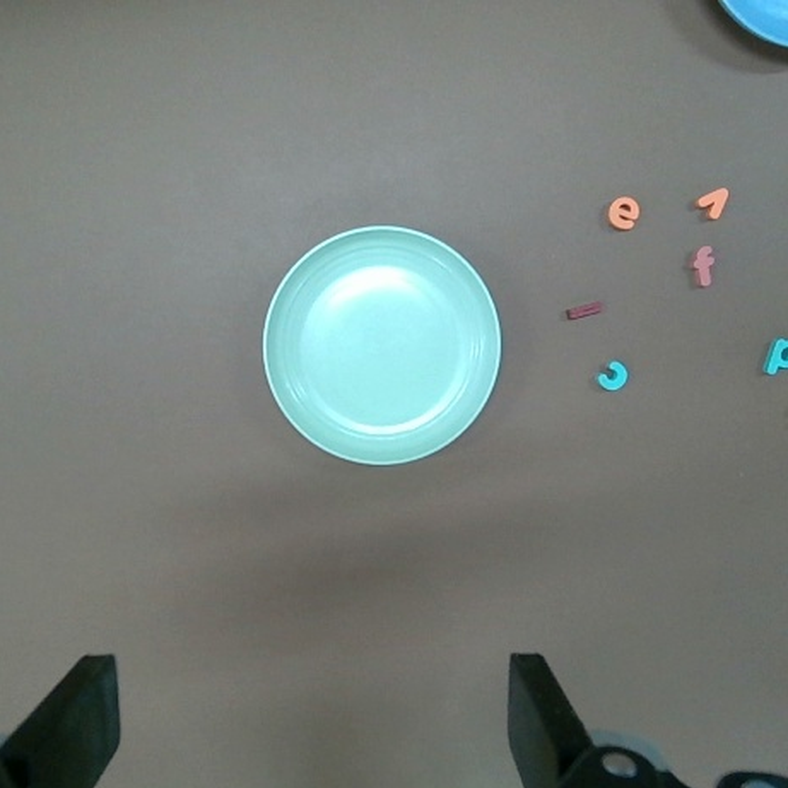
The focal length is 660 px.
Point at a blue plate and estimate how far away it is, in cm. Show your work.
Location: (380, 325)
Opposite edges: (382, 226), (382, 464)
Apparent span = 464 − 226 = 238 px
True span ≈ 19.8 cm
Depth = focal length × true span / apparent span = 660 × 19.8 / 238 = 54.9 cm
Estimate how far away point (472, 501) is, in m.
0.598
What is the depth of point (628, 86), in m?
0.543
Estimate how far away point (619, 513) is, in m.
0.600
